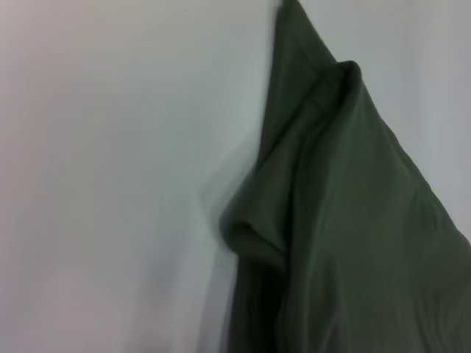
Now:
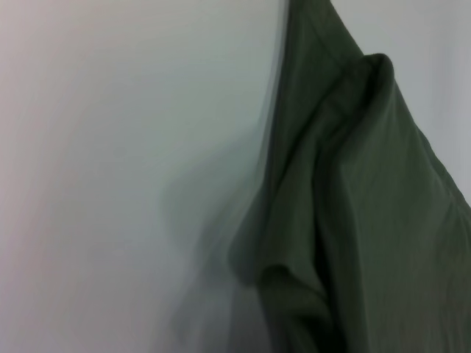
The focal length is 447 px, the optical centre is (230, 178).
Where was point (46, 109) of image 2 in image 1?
[112, 105]
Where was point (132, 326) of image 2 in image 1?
[172, 268]
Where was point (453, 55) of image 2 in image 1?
[415, 60]
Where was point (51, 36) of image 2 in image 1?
[113, 52]
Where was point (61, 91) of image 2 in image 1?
[121, 92]
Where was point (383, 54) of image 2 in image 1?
[353, 61]
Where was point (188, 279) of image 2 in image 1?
[209, 237]
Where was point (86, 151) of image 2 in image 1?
[138, 136]
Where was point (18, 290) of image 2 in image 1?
[99, 234]
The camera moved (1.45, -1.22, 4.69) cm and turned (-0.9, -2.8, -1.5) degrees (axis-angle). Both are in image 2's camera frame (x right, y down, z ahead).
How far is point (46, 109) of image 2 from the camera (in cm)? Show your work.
In image 1: (112, 105)
Lens distortion: small
Corrected for the turn = (112, 105) rotated by (0.9, 2.8, 1.5) degrees = (137, 96)
Shift in x = 137 - 46 = 91 px
Pixels from centre = 137 - 230 = -93 px
Depth = (focal length * move right - pixels from centre * move ahead) / shift = (447 * 1.45 - (-93) * 4.69) / 91 = (648.15 - (-436.17)) / 91 = 1084.32 / 91 = 11.9 cm
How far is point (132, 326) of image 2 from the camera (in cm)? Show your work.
In image 1: (172, 268)
Lens distortion: small
Corrected for the turn = (172, 268) rotated by (0.9, 2.8, 1.5) degrees = (192, 259)
Shift in y = 259 - 326 = -67 px
Pixels from centre = 259 - 178 = 81 px
Depth = (focal length * move down - pixels from centre * move ahead) / shift = (447 * (-1.22) - 81 * 4.69) / (-67) = (-545.34 - 379.89) / (-67) = -925.23 / (-67) = 13.8 cm
